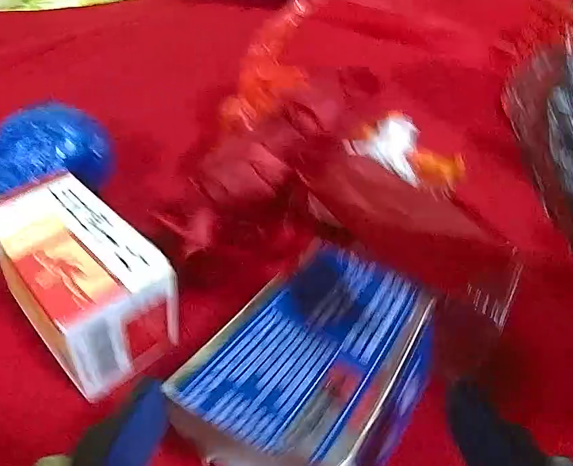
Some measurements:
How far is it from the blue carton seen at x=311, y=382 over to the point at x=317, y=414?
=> roughly 1.0cm
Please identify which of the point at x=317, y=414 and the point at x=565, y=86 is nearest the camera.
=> Pretty sure it's the point at x=317, y=414.
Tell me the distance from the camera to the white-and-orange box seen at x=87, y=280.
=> I'd estimate 12.8cm.
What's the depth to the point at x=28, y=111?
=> The depth is 19.1cm.
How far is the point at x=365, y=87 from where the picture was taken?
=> Close to 18.5cm.
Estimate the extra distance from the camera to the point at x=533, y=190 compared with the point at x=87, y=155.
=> About 9.5cm.
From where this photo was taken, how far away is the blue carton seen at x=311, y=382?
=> Close to 11.2cm.
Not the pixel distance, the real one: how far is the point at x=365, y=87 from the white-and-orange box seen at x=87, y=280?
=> About 14.5cm.
